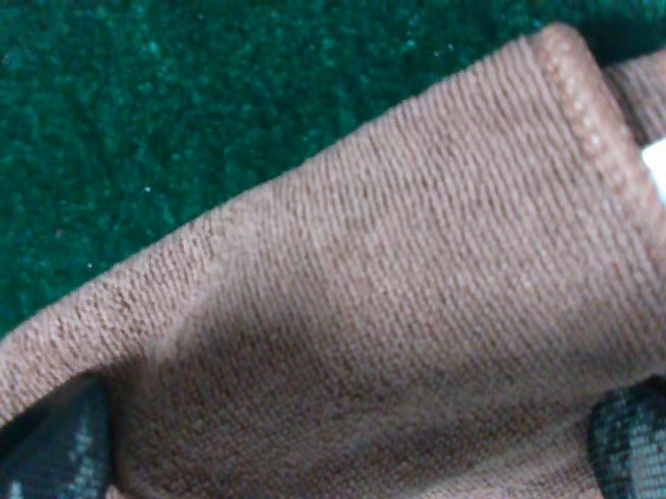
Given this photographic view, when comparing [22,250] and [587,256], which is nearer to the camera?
[587,256]

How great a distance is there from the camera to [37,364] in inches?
4.63

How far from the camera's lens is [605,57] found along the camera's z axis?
0.354 ft

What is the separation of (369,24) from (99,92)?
0.052 m

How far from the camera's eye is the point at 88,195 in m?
0.127

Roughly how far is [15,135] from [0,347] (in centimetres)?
4.1

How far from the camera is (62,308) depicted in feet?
0.387

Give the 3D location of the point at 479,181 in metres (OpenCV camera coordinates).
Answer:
(0.020, -0.010, 0.088)

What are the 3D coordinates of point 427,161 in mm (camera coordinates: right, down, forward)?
(13, -13, 93)

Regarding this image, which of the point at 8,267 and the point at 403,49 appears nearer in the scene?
the point at 403,49

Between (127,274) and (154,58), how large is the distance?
0.040 meters

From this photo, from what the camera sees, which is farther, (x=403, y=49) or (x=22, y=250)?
(x=22, y=250)

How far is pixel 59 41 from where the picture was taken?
118 mm

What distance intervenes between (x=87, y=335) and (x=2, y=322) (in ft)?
0.123

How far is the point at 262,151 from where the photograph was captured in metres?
0.120

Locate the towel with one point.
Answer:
(364, 270)

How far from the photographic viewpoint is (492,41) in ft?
0.357

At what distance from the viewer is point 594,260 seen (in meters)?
0.083
